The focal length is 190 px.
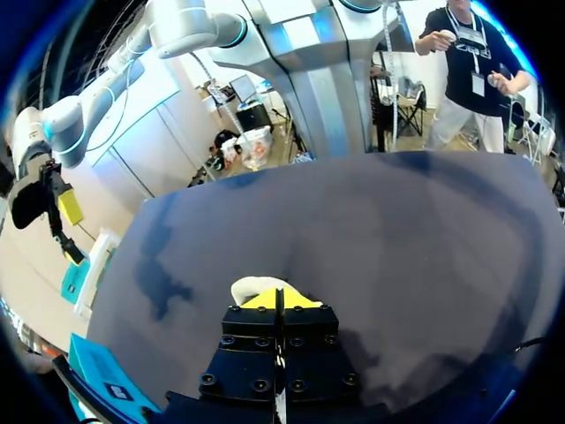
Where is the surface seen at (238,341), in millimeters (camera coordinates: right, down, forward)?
(-18, 54, 66)

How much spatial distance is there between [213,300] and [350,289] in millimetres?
229

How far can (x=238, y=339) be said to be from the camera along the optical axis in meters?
0.067

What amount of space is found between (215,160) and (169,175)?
70.1 cm

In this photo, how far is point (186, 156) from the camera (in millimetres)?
2230

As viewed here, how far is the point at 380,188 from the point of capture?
0.322 m

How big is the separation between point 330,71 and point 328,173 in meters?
0.384

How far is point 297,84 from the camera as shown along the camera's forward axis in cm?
55.7

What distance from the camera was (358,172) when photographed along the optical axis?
0.370m

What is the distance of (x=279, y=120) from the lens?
2632 mm

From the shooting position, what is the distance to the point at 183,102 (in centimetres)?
201.6

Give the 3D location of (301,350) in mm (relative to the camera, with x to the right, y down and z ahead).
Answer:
(8, 53, 60)

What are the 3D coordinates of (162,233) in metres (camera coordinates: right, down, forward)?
(-0.366, 0.053, 0.495)

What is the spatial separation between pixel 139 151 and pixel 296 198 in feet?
7.066

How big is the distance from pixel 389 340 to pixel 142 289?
54.7 cm

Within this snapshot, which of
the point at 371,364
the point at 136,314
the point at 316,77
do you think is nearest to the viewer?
the point at 371,364

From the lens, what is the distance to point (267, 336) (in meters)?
0.069

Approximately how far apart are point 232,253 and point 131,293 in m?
0.367

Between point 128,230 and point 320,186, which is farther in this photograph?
point 128,230

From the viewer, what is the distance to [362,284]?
22.8 centimetres

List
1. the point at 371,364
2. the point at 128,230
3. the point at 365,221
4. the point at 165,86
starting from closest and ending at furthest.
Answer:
the point at 371,364
the point at 365,221
the point at 128,230
the point at 165,86

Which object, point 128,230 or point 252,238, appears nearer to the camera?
point 252,238

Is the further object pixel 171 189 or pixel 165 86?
pixel 171 189
